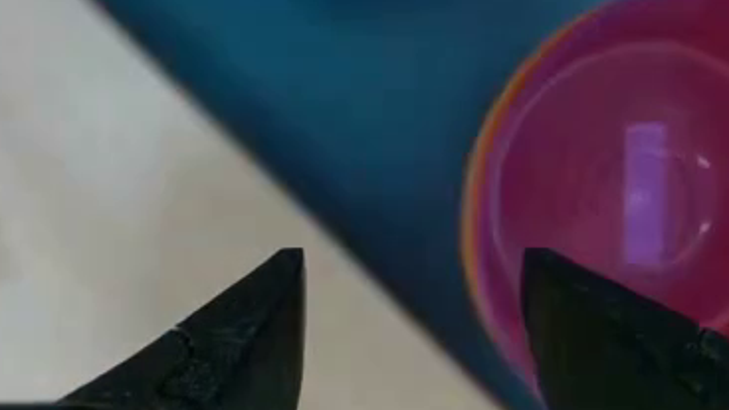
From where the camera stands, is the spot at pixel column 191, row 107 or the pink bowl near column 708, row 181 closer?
The spot at pixel column 191, row 107.
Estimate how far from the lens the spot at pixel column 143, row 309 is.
~159 mm.
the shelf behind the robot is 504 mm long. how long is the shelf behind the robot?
the shelf behind the robot is 504 mm long.
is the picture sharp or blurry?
it's pretty blurry and looks low quality.
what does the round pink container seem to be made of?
shiny plastic, by the look of it
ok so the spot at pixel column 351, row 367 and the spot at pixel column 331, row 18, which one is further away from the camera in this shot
The spot at pixel column 331, row 18.
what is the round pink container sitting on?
it's sitting on a dark blue surface.
